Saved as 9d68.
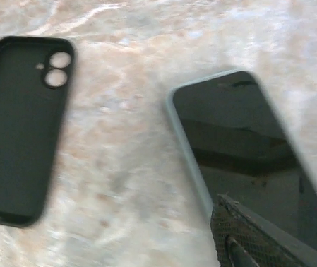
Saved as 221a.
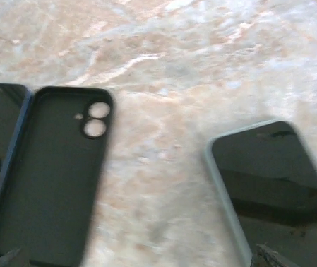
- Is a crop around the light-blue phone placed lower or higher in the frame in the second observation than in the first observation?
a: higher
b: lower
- b
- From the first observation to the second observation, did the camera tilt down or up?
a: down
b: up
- b
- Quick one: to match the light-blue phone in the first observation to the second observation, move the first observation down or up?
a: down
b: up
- a
